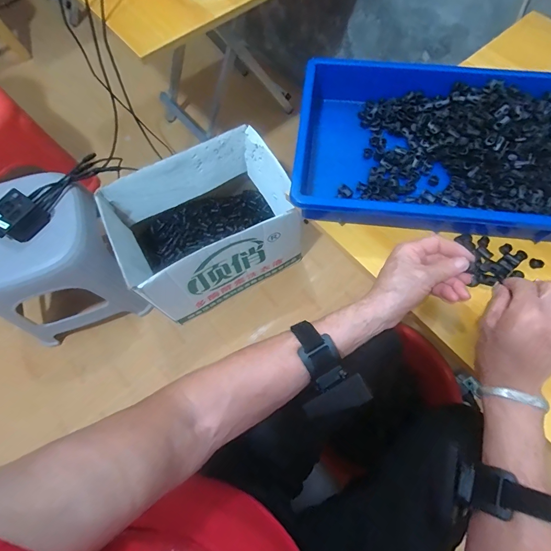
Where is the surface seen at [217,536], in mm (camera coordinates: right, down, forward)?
(-54, 245, 322)

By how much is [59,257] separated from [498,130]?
0.779m

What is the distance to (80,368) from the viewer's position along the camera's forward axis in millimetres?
894

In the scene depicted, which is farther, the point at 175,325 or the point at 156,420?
the point at 175,325

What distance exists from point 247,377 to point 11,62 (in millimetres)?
1849

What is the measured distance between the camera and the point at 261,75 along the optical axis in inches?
39.07

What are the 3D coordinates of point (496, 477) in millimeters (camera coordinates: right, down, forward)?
(187, 170, 280)

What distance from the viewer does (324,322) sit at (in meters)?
0.345

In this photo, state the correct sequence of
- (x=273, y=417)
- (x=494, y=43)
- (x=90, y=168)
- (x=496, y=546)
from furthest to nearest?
(x=90, y=168) > (x=494, y=43) > (x=273, y=417) > (x=496, y=546)

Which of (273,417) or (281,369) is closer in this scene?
(281,369)

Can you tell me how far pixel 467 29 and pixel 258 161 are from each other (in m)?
0.525

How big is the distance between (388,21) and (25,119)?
923 millimetres

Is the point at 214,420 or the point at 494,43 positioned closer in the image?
the point at 214,420

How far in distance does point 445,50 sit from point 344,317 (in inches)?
30.12

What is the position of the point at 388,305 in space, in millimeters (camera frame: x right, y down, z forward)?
(115, 30, 338)

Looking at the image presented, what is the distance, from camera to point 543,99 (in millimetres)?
453

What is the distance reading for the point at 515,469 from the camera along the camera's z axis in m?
0.279

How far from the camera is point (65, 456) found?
22.1 cm

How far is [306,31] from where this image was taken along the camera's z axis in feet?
3.422

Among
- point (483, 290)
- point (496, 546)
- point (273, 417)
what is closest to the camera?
point (496, 546)

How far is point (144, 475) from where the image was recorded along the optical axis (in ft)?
0.796

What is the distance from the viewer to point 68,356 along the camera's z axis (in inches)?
35.86

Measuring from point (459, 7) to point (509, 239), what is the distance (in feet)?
1.887
